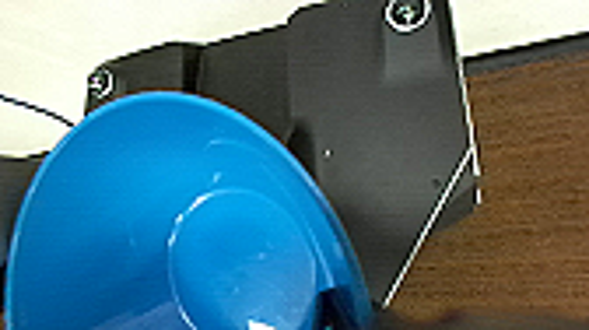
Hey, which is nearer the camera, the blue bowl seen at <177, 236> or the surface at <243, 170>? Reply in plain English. Between the blue bowl seen at <177, 236> and the surface at <243, 170>, the one that comes first in depth is the surface at <243, 170>.
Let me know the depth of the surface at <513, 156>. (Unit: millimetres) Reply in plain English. Seen from the camera, the surface at <513, 156> lies at a depth of 613 mm.
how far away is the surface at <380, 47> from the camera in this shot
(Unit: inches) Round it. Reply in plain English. The surface at <380, 47> appears at a camera distance of 17 in.
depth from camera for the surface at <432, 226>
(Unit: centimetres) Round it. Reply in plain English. Seen from the camera, the surface at <432, 226> lies at a depth of 37 cm.
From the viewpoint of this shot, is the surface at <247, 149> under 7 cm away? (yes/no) No
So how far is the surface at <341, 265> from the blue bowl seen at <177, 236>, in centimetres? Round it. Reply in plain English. The 3D distance between the surface at <341, 265> and the blue bowl seen at <177, 236> comes to 12 cm.
